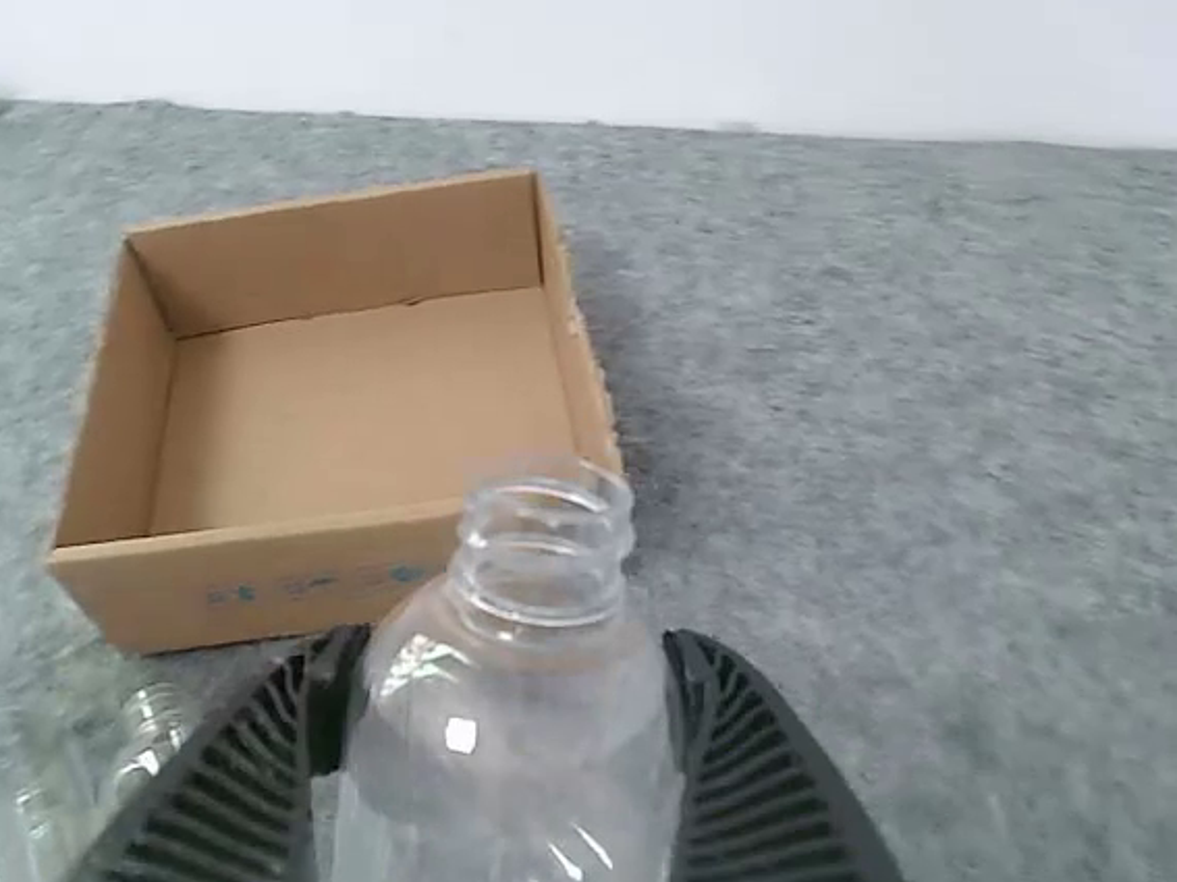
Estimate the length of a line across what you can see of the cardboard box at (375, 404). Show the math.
Real size ≈ 16.5 cm
Opposite edges: (75, 452), (595, 369)
Apparent size = √((595 − 75)² + (452 − 369)²) = 527 px
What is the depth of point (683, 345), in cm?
35.8
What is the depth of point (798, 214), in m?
0.403
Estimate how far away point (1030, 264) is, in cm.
36.9
